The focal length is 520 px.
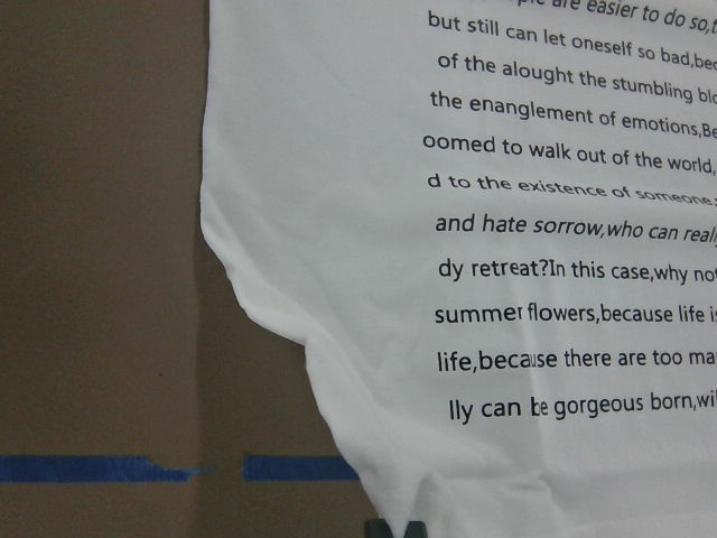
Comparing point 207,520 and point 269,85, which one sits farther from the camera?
point 269,85

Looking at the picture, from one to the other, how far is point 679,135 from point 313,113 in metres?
0.21

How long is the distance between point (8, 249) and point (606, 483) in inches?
11.21

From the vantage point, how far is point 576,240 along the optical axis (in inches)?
10.56

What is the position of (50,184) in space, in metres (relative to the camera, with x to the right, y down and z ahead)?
(-0.128, -0.036, 0.216)

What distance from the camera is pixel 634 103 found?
0.971 ft

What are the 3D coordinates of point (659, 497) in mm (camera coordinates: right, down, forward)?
(148, 111, 255)

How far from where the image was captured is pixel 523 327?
25.2 centimetres

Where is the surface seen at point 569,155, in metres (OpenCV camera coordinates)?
(0.113, -0.063, 0.280)

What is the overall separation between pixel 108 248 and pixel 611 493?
255mm

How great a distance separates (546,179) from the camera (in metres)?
0.27

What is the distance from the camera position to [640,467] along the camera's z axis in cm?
25.5

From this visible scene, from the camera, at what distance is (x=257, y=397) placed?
22.1 centimetres

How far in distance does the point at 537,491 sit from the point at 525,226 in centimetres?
12.6

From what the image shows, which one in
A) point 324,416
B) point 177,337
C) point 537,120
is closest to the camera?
point 324,416

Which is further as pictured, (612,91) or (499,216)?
(612,91)

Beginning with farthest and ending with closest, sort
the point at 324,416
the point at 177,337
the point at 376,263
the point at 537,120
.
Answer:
the point at 537,120 → the point at 376,263 → the point at 177,337 → the point at 324,416

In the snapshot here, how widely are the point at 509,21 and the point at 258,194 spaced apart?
0.561 feet

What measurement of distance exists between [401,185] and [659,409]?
17.3 cm

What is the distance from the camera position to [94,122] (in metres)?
0.22

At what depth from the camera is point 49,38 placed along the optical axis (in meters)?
0.23

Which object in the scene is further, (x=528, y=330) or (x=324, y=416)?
(x=528, y=330)

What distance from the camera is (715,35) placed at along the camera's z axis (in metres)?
0.32
